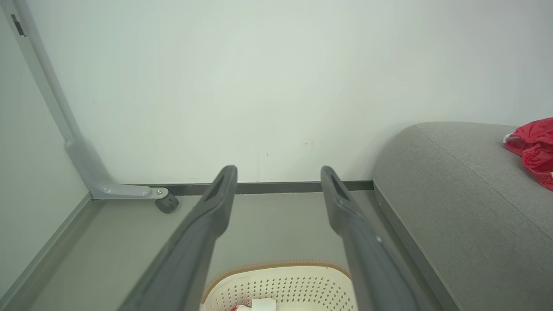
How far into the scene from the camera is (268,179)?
2.330ft

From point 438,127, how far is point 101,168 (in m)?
0.961

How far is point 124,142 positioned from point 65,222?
23.9cm

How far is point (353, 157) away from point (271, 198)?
31.3 cm

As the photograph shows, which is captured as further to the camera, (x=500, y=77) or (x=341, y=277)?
(x=500, y=77)

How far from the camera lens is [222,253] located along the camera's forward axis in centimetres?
54.9

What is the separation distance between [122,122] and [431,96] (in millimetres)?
861

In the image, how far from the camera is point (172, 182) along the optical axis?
65.9 centimetres

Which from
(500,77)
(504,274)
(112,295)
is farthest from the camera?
(500,77)

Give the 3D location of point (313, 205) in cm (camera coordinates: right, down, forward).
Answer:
(12.3, 14.6, 72.1)

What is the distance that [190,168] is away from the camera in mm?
639

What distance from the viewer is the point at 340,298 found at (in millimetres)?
422

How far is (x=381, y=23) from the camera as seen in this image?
472 mm

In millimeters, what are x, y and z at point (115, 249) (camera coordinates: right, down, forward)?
(-424, 223, 519)

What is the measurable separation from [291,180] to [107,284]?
0.564 m

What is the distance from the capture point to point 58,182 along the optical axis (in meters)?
0.465

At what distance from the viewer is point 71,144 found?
0.485 m

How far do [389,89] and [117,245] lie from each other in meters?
0.844

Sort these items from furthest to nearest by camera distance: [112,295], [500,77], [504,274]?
[500,77] > [112,295] > [504,274]

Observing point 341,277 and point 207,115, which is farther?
point 207,115

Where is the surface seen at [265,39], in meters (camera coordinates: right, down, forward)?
(-0.029, -0.280, 0.465)

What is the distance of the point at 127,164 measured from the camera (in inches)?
23.53

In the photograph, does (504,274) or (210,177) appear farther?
(210,177)
